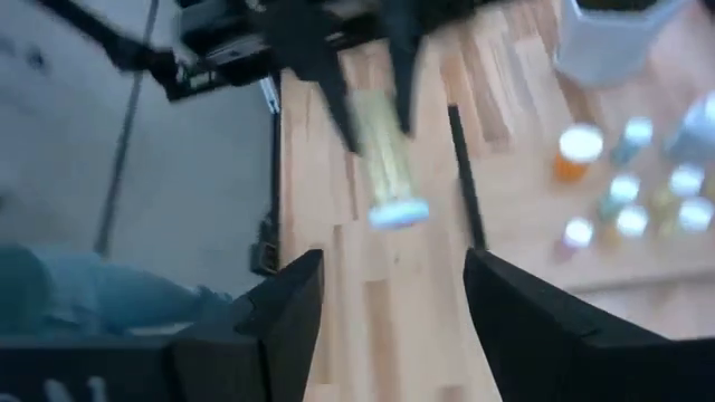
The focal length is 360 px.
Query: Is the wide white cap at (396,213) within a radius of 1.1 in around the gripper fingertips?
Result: no
